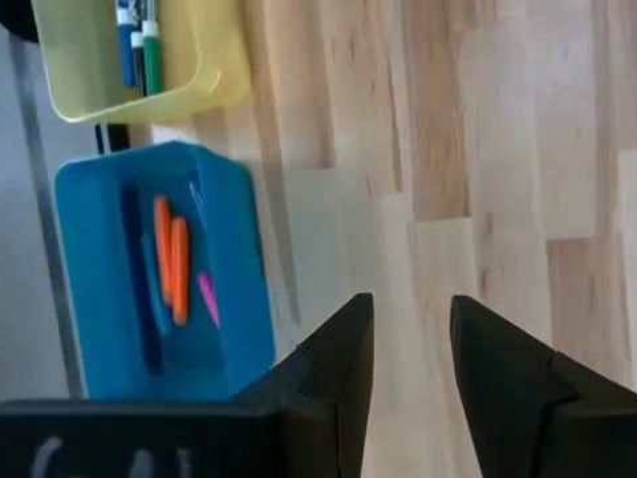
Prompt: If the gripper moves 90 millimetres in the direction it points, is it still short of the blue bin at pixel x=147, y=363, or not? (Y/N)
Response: Y

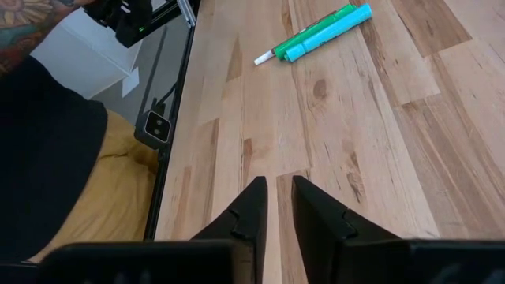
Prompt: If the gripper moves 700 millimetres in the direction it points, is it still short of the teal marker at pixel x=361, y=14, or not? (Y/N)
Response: N

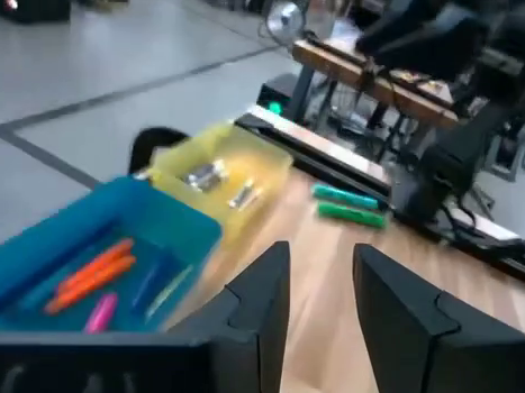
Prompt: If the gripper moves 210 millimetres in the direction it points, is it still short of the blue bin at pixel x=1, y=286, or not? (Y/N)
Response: N

